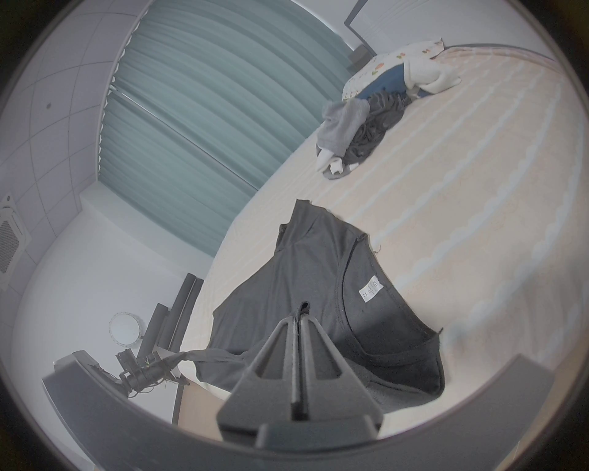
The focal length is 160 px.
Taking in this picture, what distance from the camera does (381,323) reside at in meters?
0.144

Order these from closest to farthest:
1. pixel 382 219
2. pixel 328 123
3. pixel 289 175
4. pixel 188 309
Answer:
pixel 382 219, pixel 328 123, pixel 289 175, pixel 188 309

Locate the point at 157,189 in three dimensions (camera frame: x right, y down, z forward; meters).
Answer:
(-1.867, -0.634, 1.709)

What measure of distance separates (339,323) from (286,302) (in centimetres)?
12.7

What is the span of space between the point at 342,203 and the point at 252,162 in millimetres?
1566

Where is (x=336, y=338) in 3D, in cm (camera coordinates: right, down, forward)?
(5.4, 13.1, 17.7)

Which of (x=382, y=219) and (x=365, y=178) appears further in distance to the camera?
(x=365, y=178)

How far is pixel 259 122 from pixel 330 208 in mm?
1476

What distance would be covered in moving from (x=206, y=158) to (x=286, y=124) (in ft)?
3.135

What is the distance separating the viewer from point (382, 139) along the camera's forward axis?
1.083 feet

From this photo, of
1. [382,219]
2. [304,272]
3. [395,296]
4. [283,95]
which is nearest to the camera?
[395,296]

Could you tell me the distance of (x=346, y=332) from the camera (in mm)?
171

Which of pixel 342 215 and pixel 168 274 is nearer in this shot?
pixel 342 215

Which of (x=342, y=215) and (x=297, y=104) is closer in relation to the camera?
(x=342, y=215)

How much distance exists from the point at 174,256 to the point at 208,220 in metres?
0.837

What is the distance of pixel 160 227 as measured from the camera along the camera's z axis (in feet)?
6.999

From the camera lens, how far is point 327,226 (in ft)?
1.019

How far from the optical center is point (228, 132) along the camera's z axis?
1.383 m

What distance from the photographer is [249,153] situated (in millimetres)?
1535

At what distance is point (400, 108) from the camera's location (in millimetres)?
300

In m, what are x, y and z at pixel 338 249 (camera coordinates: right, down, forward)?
(0.074, 0.023, 0.256)

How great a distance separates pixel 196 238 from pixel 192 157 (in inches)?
52.78

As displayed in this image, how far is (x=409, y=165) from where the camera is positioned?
0.743 feet
